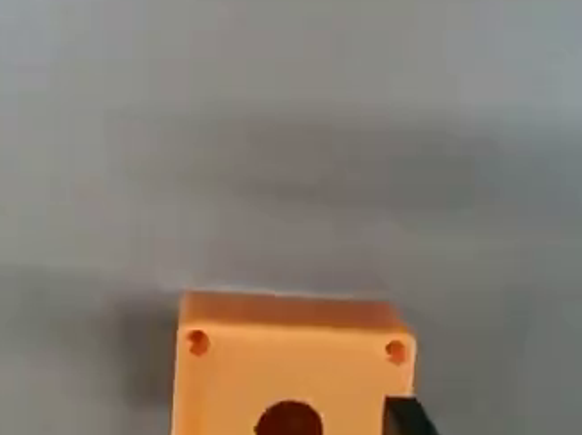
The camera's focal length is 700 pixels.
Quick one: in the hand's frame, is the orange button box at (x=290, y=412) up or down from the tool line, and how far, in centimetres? down by 3.2
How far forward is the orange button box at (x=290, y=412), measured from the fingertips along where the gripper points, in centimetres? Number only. 6.3
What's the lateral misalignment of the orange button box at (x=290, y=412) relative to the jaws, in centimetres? right by 2.9
